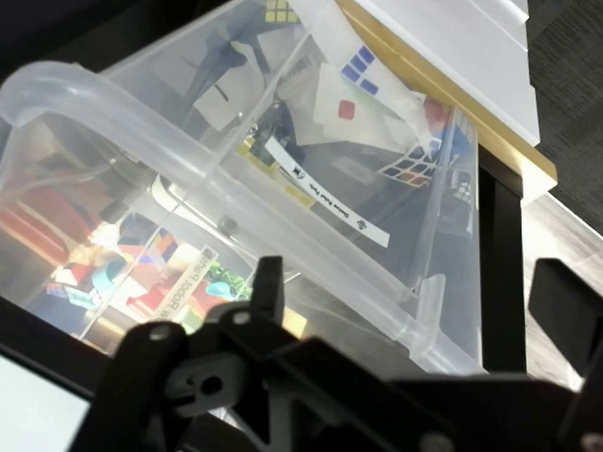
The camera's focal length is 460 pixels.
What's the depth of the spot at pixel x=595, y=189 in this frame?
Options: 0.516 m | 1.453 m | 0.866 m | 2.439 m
1.453 m
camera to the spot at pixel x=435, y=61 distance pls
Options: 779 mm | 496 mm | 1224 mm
496 mm
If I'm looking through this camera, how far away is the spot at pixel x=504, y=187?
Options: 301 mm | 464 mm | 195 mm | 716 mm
464 mm
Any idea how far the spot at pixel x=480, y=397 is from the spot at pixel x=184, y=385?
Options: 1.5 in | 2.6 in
2.6 in
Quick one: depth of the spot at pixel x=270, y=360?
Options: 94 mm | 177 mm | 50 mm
94 mm
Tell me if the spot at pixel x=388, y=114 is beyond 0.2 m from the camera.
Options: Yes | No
Yes
